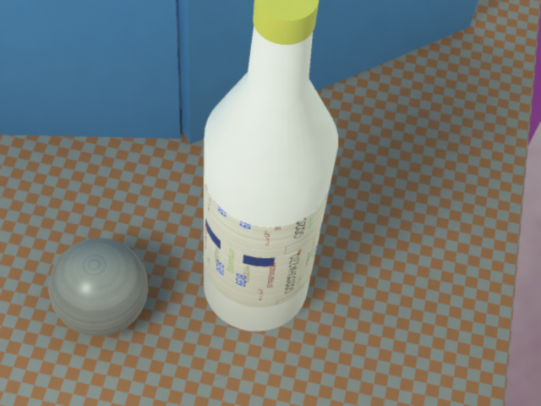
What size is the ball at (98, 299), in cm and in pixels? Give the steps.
Physical size ~ 6.5 cm
Opposite edges: (98, 238), (98, 336)
Size in pixels = 336 - 238 = 98 px
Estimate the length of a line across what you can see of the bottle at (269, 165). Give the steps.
Physical size ~ 7.3 cm
Opposite edges: (204, 165), (333, 165)
Size in pixels = 333 - 204 = 129 px
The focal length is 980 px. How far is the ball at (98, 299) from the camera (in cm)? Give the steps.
Distance = focal length * physical size / size in pixels = 980 * 6.5 / 98 = 65.0 cm
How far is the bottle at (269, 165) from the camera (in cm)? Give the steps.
Distance = focal length * physical size / size in pixels = 980 * 7.3 / 129 = 55.5 cm
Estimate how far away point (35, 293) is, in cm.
70.0
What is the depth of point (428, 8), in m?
0.790
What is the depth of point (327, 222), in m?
0.745
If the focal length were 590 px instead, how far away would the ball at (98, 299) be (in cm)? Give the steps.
Distance = focal length * physical size / size in pixels = 590 * 6.5 / 98 = 39.1 cm
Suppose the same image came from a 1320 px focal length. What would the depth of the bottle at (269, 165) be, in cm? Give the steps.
Distance = focal length * physical size / size in pixels = 1320 * 7.3 / 129 = 74.7 cm
